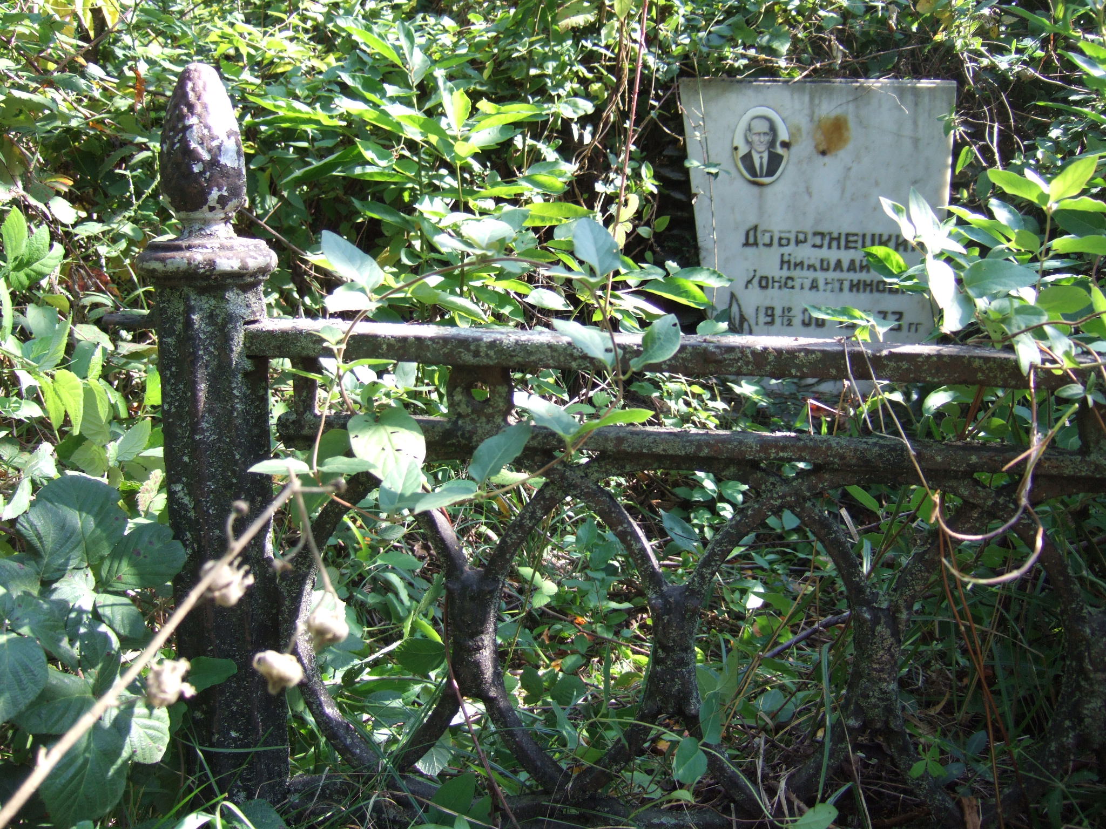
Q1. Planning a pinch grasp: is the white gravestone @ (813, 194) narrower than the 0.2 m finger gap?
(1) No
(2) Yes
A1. 1

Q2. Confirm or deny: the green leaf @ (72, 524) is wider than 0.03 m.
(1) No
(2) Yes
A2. 2

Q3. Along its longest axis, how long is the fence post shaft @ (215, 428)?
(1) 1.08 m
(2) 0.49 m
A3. 2

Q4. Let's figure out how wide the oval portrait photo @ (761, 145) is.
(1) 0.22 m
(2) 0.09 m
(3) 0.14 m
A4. 2

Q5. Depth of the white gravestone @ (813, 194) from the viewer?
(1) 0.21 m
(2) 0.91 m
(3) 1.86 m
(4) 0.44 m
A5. 3

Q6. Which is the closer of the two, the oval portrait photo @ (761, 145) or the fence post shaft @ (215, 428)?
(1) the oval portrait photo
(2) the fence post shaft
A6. 2

